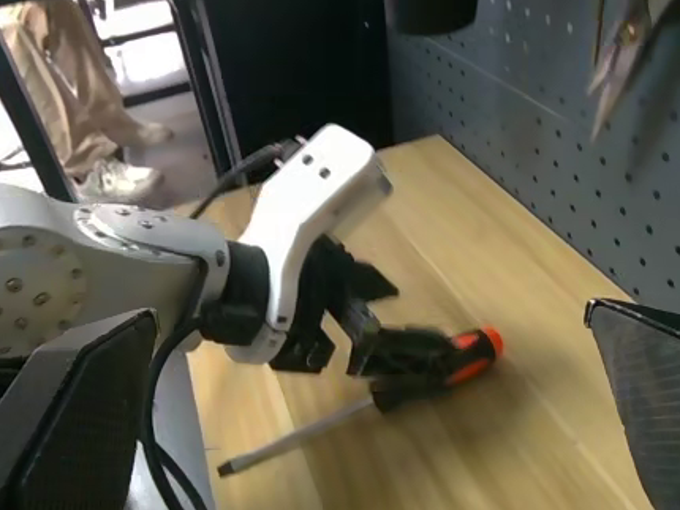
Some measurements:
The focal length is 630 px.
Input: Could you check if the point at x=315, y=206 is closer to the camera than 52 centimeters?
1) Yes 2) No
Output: 1)
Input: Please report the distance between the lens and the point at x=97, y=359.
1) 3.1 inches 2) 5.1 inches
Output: 1)
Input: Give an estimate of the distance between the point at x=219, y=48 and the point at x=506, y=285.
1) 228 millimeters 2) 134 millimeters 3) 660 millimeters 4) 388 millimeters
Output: 4)
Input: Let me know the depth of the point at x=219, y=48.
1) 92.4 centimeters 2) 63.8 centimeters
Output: 2)
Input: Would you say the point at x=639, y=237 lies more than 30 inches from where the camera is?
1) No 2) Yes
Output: 1)
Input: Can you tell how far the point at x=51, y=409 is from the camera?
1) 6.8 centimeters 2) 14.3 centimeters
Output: 1)
